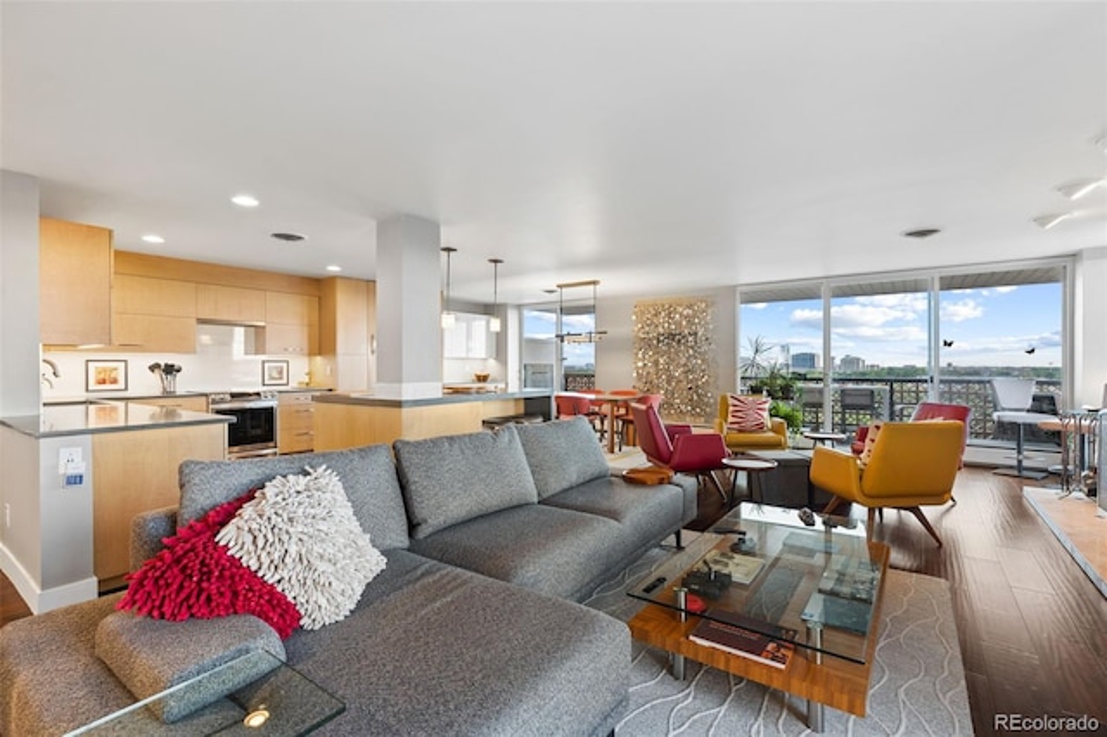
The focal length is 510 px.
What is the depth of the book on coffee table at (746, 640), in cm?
177.1
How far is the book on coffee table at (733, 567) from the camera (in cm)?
229.4
